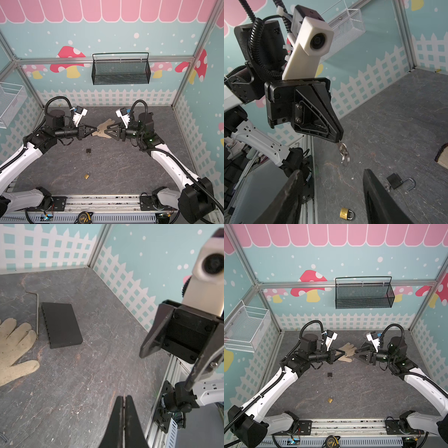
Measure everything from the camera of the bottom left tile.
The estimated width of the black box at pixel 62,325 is 10.3 centimeters.
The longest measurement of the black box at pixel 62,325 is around 16.2 centimeters.
